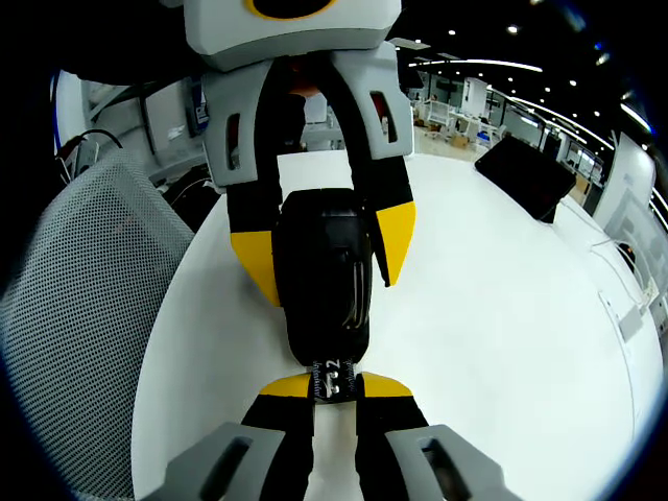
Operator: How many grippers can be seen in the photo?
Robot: There are two grippers.
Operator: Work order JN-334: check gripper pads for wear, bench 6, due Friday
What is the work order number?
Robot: The work order number is JN-334.
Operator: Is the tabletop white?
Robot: Yes, it's white.
Operator: Please compute the straight-line distance between the tape measure @ x=326, y=277 and the spot @ x=332, y=375. Tell me briefly.
Robot: Around 2.4 inches.
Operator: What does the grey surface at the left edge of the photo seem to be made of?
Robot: Woven mesh fabric.
